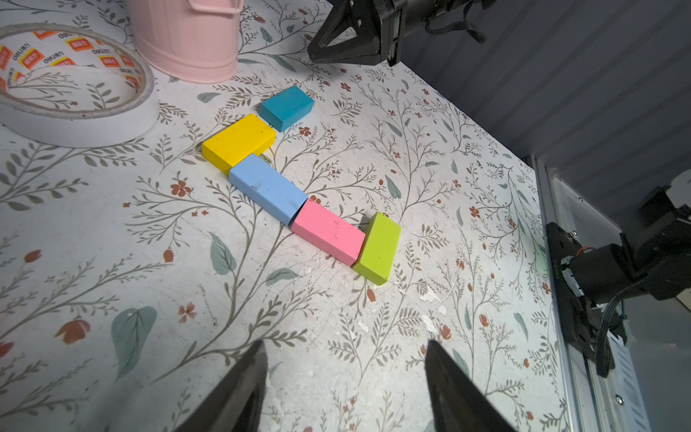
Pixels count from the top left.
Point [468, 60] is 6cm above the tabletop.
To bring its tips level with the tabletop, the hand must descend 8cm.
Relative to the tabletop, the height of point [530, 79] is 10cm.
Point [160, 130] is 0cm above the tabletop.
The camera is 18cm above the tabletop.
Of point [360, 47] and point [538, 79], point [538, 79] is higher.
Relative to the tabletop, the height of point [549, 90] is 10cm.
